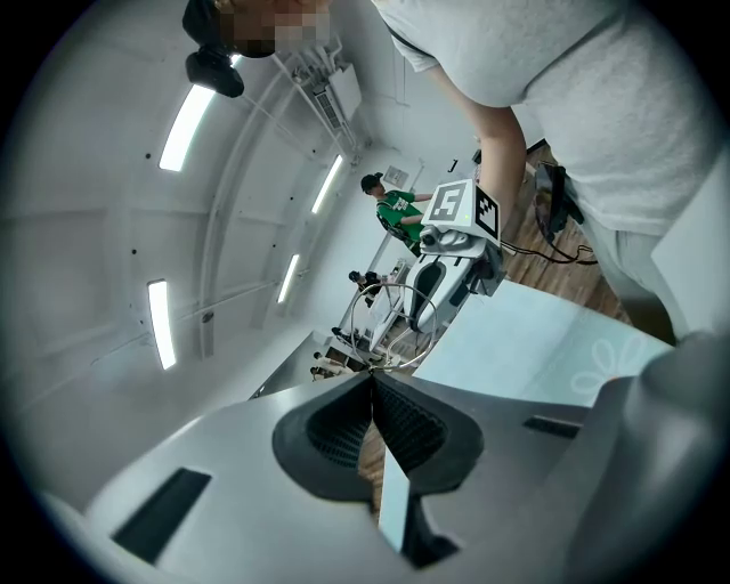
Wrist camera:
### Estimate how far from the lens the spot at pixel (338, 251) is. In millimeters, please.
5003 mm

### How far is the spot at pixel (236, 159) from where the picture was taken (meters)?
1.683 m

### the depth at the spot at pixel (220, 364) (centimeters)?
293.3 cm

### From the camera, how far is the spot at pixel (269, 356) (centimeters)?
387.4 cm

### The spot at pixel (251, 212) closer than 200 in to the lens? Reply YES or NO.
YES

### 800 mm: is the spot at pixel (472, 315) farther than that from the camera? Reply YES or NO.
NO

